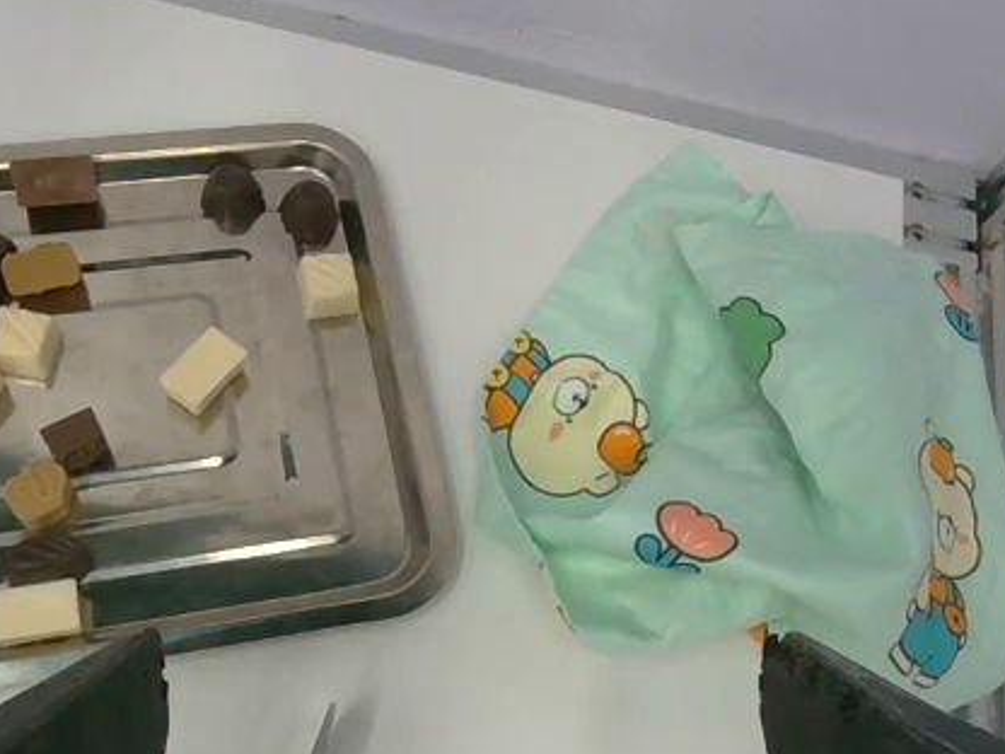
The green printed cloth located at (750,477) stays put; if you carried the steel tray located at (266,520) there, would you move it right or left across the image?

right

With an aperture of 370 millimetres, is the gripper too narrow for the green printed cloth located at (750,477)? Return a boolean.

false

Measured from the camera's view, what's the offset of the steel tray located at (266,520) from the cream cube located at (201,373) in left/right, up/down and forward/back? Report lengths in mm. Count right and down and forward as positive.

29, 65, -4

